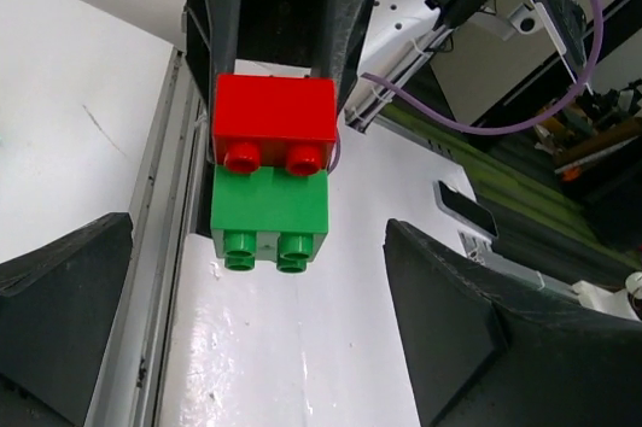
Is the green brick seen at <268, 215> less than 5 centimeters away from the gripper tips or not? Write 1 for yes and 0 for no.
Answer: 1
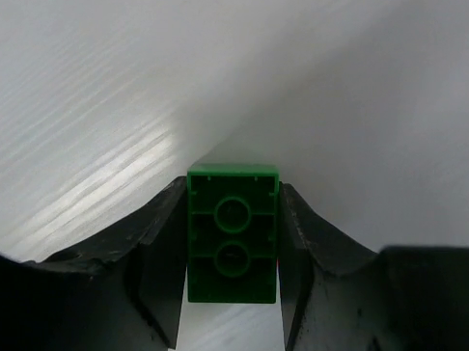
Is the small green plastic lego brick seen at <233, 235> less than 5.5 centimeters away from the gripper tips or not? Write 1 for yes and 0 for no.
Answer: 1
